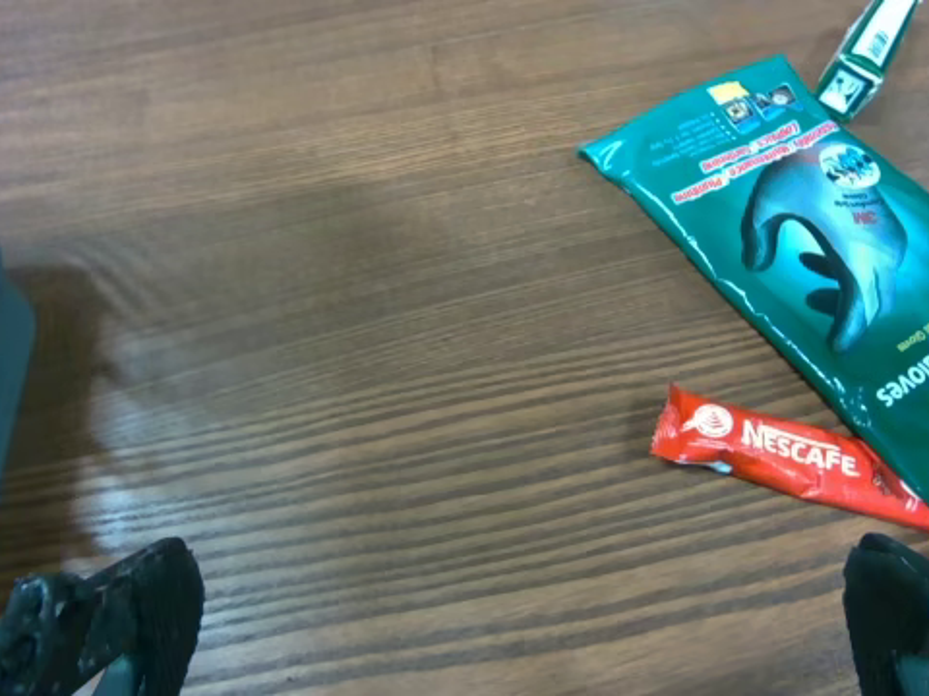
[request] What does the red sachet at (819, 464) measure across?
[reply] Around 2.8 cm, I'd say.
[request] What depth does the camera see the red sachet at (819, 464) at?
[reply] 24.4 cm or so.
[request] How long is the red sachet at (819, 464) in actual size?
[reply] Roughly 10.2 cm at its longest.
